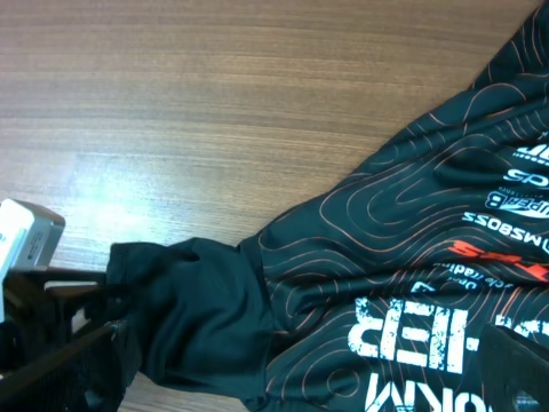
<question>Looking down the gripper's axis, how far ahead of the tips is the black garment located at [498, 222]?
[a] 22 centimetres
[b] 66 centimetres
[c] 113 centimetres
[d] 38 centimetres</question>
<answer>a</answer>
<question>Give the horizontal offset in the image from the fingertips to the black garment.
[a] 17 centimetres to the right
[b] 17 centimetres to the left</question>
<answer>a</answer>
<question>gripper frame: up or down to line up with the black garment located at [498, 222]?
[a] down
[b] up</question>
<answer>a</answer>
